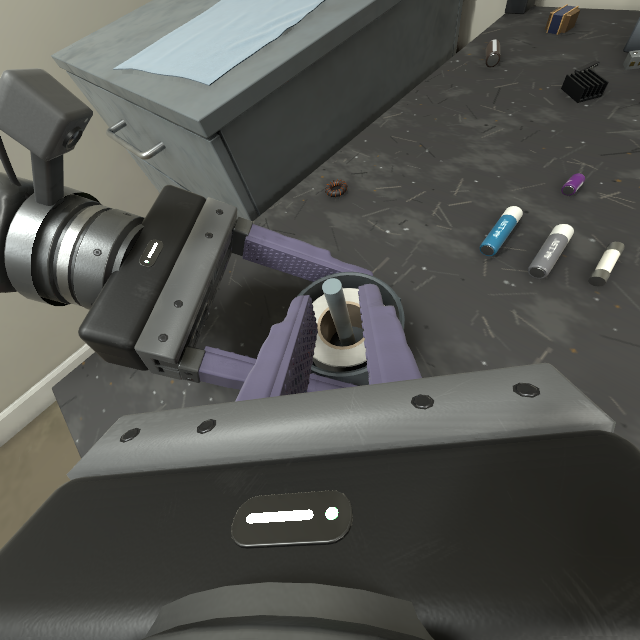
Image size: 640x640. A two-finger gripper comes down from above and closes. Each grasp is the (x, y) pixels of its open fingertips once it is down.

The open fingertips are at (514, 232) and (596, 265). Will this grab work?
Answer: No

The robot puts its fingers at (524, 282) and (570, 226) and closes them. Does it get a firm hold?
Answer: Yes

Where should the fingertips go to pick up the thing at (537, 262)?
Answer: [[524, 245], [574, 263]]

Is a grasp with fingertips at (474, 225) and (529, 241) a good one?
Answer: Yes

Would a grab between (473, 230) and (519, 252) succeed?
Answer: Yes

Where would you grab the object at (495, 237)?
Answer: [[479, 226], [522, 241]]

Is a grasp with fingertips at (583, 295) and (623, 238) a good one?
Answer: Yes

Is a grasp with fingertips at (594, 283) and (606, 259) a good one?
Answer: No

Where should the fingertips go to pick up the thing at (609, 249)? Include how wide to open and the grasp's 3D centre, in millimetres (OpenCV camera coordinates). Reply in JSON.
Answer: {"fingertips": [[579, 257], [630, 274]], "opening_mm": 32, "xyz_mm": [214, -40, 230]}

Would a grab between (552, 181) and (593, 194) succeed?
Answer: Yes

